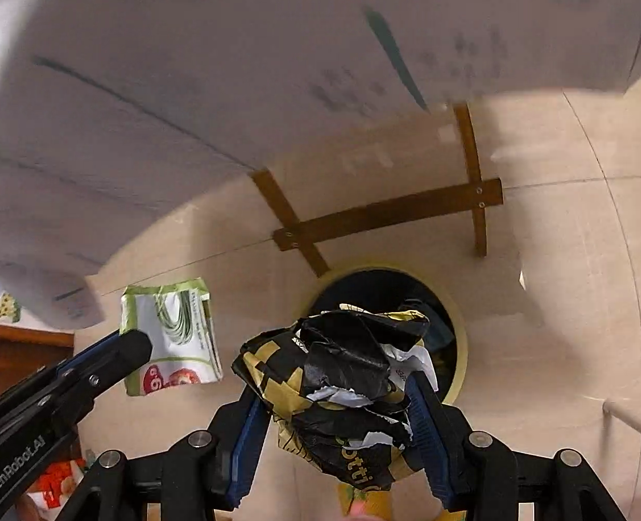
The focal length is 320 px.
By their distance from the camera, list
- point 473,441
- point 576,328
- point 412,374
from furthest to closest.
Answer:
point 576,328, point 412,374, point 473,441

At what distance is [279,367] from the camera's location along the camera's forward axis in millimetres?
95

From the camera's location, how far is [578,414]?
0.410m

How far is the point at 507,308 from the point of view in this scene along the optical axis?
1.762 feet

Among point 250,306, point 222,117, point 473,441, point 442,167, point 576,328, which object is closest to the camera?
point 473,441

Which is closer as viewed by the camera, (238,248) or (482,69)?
(482,69)

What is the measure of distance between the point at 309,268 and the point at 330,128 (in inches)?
24.83

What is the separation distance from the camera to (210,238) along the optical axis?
3.175 feet

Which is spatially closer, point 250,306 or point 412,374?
point 412,374

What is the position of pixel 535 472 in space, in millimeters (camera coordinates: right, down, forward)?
(56, 53, 55)

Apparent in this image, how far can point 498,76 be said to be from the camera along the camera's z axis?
0.110 meters

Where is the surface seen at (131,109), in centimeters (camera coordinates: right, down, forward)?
(-8.5, -7.1, 11.4)

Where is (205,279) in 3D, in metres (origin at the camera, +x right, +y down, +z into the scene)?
(-0.350, 0.050, 0.933)

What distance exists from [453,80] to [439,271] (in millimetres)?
546

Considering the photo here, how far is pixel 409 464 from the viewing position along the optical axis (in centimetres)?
9.3

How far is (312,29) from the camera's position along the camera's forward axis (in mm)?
94

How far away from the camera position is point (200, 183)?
18.1cm

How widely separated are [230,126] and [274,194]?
0.446 metres

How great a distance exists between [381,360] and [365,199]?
679 mm

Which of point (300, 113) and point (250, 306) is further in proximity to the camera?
point (250, 306)

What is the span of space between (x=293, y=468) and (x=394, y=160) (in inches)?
31.15

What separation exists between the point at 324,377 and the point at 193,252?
3.257 feet

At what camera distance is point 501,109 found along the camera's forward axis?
2.108 feet
